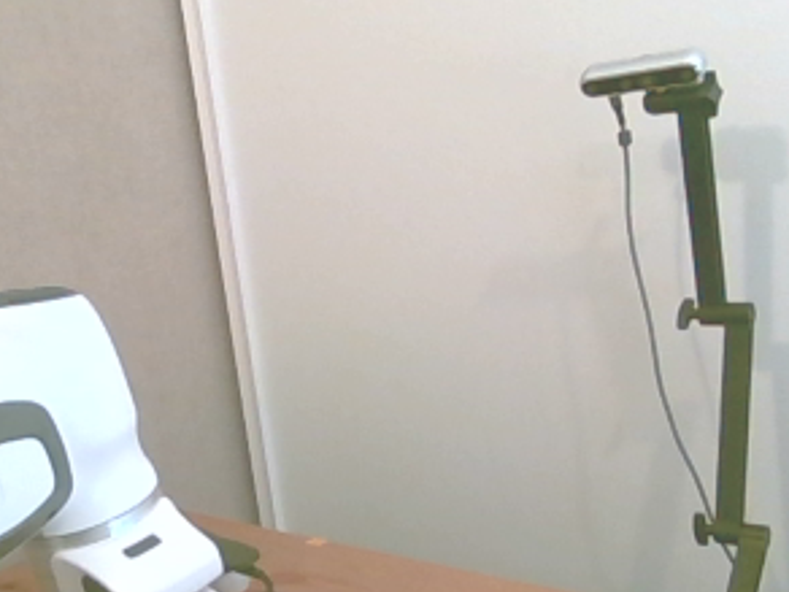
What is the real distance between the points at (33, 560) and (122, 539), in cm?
5.7
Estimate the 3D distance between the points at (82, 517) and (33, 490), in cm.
5.3
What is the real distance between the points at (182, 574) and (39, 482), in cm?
9.2
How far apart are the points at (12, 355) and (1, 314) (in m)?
0.022
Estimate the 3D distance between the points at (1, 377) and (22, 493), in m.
0.061
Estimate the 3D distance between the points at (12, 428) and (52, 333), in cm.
5.9
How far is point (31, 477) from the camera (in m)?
0.540
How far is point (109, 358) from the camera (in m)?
0.592
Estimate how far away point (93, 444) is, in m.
0.581
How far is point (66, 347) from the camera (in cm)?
56.9
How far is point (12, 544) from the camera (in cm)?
54.0
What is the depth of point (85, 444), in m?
0.578
